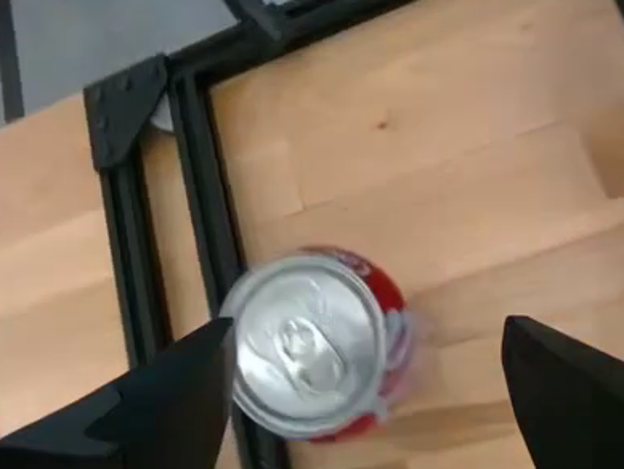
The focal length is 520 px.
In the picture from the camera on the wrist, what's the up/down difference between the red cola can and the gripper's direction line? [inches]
The red cola can is 1.2 inches down.
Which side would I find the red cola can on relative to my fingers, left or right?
The red cola can? left.
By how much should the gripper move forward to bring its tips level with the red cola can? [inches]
It's 1.9 inches.
